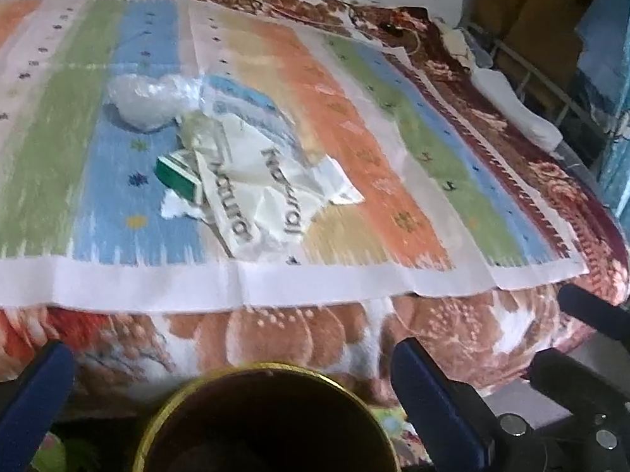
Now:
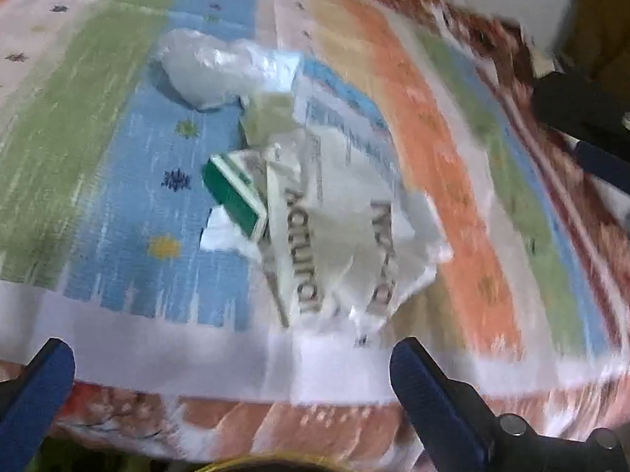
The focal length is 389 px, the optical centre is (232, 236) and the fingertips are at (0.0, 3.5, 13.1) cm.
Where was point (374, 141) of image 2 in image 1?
[267, 119]
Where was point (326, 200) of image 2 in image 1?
[234, 161]
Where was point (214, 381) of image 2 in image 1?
[186, 300]
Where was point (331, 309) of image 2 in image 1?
[258, 236]
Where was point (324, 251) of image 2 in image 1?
[242, 195]
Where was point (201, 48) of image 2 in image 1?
[138, 85]
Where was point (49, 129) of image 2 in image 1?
[39, 161]
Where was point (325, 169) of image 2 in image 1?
[229, 140]
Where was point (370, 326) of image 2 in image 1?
[289, 241]
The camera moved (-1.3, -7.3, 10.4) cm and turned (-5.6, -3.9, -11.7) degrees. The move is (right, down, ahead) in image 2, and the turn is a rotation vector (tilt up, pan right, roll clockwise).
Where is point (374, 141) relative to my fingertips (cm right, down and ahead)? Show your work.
Match in image 1: (267, 119)
Lens distortion: small
Without the rotation = (267, 119) rotated by (5.6, 3.9, 11.7) degrees = (324, 88)
Disparity in y = 88 − 141 = -53 px
Pixels from centre = 88 − 236 = -148 px
Depth = (focal length × move down − pixels from centre × move ahead) ÷ disparity = (389 × (-7.3) − (-148) × 10.4) ÷ (-53) = (-2839.7 − (-1539.2)) ÷ (-53) = -1300.5 ÷ (-53) = 24.5 cm
Right of the camera ≈ 9.6 cm
Down from the camera ≈ -6.4 cm
From the fingertips = (right, down, depth) − fingertips = (9.6, -6.4, 24.5) − (0.0, 3.5, 13.1) = (9.6, -9.9, 11.4) cm
Is that point where the fingertips would close? no
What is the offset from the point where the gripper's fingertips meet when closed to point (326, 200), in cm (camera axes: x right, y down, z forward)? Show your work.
Match in image 1: (234, 161)
Lens distortion: small
Without the rotation = (234, 161) rotated by (5.6, 3.9, 11.7) degrees = (280, 125)
Disparity in y = 125 − 200 = -75 px
Pixels from centre = 125 − 236 = -111 px
Depth = (focal length × move down − pixels from centre × move ahead) ÷ disparity = (389 × (-7.3) − (-111) × 10.4) ÷ (-75) = (-2839.7 − (-1154.4)) ÷ (-75) = -1685.3 ÷ (-75) = 22.5 cm
Right of the camera ≈ 5.6 cm
Down from the camera ≈ -2.1 cm
From the fingertips = (right, down, depth) − fingertips = (5.6, -2.1, 22.5) − (0.0, 3.5, 13.1) = (5.6, -5.6, 9.4) cm
Is that point where the fingertips would close? no
